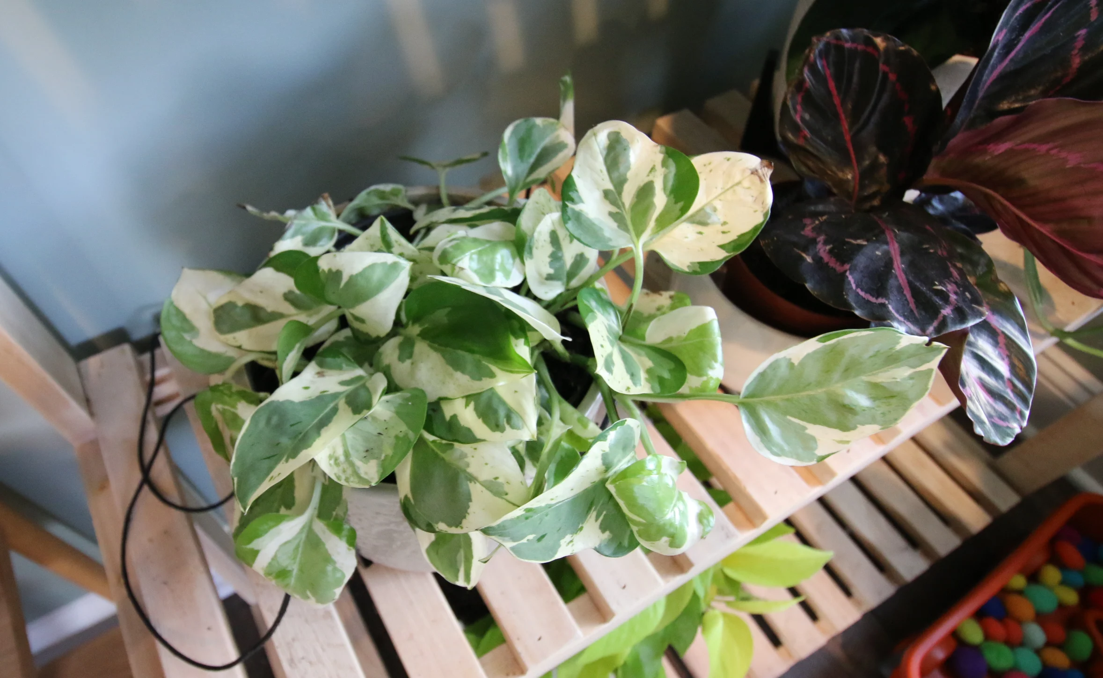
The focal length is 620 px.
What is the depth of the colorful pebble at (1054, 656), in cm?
97.2
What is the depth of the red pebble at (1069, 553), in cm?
102.0
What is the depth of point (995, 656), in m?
0.96
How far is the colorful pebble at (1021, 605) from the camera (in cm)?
100.3
